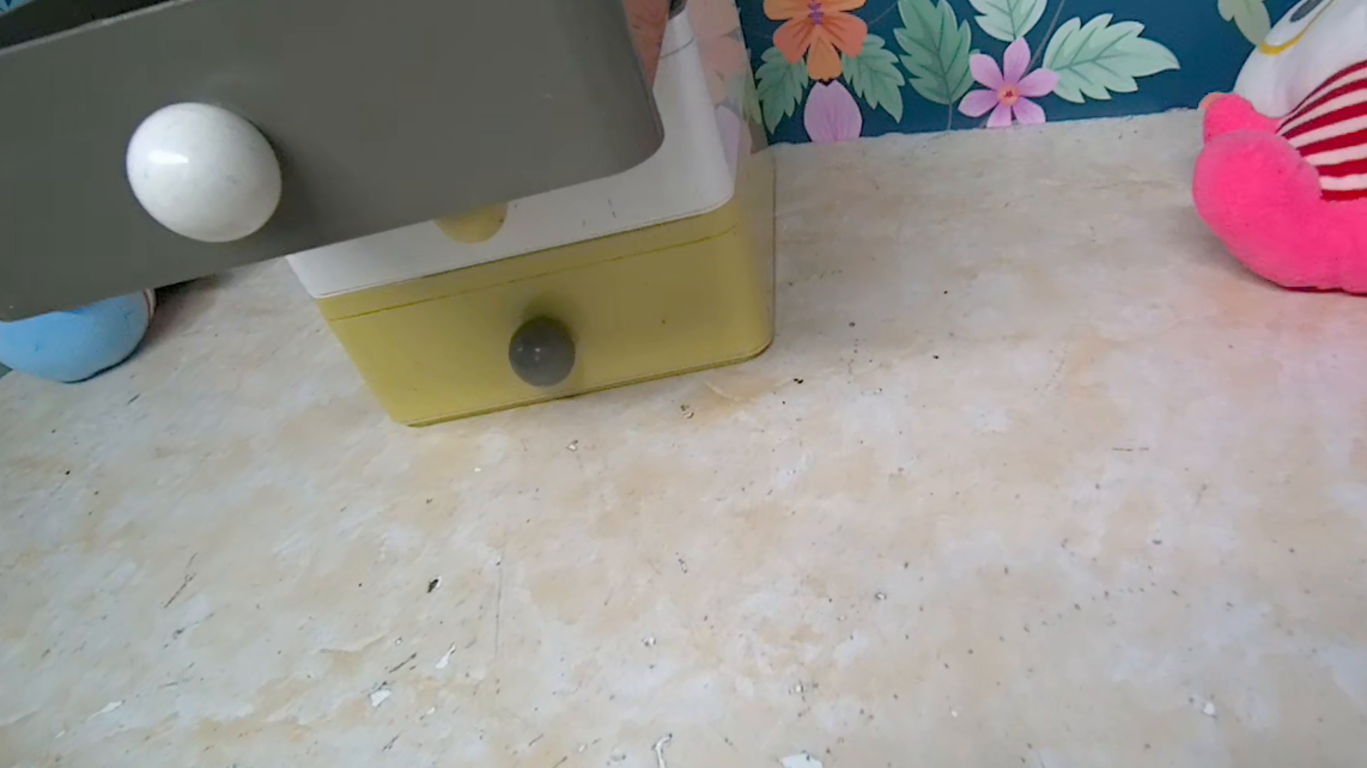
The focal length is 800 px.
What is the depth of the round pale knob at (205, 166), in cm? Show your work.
Actual size ≈ 2.8 cm
Endpoints: (180, 234), (226, 111)
Apparent size = √((226 − 180)² + (234 − 111)²) = 131 px
Depth = focal length × actual size ÷ apparent size = 800 × 2.8 ÷ 131 = 17.1 cm
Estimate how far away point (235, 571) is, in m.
0.354
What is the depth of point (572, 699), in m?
0.268
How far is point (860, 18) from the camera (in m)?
0.528
